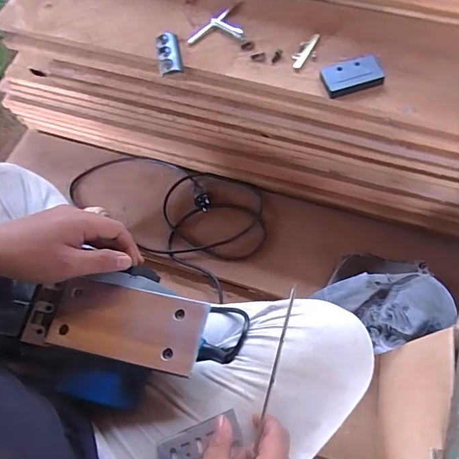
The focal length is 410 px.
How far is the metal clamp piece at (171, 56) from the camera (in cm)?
60.2
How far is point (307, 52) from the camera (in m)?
0.588
